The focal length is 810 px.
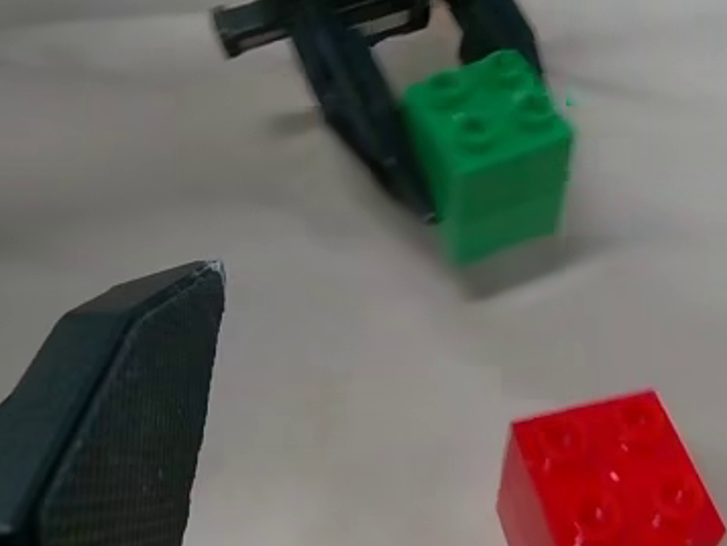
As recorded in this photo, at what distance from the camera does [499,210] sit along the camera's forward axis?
7.85 inches

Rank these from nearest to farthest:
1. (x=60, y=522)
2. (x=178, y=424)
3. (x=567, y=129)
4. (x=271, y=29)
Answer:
1. (x=60, y=522)
2. (x=178, y=424)
3. (x=567, y=129)
4. (x=271, y=29)

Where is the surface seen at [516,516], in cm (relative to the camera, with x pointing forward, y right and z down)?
(16.0, 3.0, 4.7)

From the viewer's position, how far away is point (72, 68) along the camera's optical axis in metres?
0.285

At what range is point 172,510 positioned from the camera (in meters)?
0.084

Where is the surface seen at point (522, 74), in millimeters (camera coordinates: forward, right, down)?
(194, 39, -49)

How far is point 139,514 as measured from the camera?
7.5cm

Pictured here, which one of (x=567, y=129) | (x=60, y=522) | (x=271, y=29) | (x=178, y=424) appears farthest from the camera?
(x=271, y=29)

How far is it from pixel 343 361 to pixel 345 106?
66mm

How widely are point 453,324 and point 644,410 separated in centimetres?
7.1

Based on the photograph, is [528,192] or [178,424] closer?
[178,424]

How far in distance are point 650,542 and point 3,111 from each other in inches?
9.31

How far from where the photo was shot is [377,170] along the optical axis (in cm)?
20.9

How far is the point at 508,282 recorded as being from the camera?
0.220 metres

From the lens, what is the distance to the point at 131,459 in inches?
2.89

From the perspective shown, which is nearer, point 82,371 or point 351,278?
point 82,371

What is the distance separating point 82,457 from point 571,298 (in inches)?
6.70

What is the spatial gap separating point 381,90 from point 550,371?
8.4 cm

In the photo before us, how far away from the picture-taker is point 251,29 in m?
0.234

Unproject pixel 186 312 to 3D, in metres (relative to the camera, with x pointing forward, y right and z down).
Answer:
(0.089, -0.019, 0.004)

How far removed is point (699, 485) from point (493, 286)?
0.090 m

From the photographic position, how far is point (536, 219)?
0.209 metres

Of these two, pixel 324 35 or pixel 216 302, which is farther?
pixel 324 35
